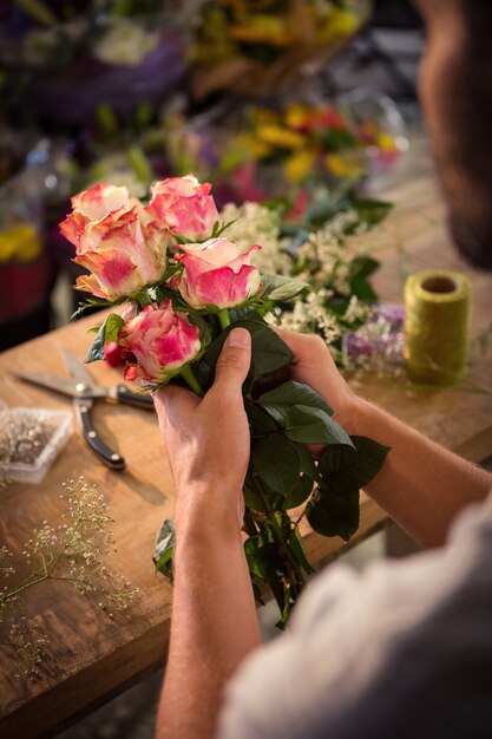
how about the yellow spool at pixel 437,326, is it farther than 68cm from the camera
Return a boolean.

True

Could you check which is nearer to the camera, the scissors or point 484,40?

Point 484,40.

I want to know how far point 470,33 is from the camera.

About 98cm.

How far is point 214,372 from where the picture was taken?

About 122cm.

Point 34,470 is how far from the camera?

About 137cm.

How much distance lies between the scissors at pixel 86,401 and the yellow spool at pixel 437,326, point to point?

About 38cm.

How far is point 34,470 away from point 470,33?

About 64cm.

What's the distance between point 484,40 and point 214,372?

About 39cm.

